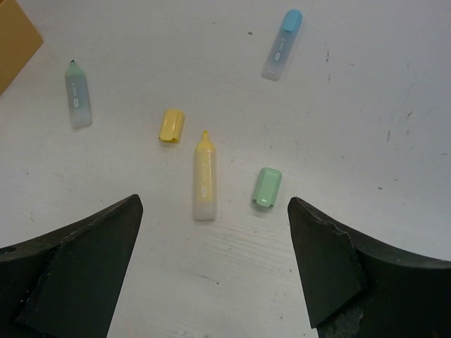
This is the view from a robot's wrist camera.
Operator: Follow the gripper's pointing line: does it get within 4.8 cm of the green cap at column 270, row 177?
[A] No
[B] Yes
Robot: A
Operator: How far is the fingertip position from the yellow highlighter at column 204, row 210?
[A] 6.7 cm
[B] 3.1 cm
[C] 1.4 cm
[D] 14.6 cm
Robot: D
Operator: Is it a move to the right to line the TCP up with the teal pen at column 75, row 77?
[A] No
[B] Yes
Robot: A
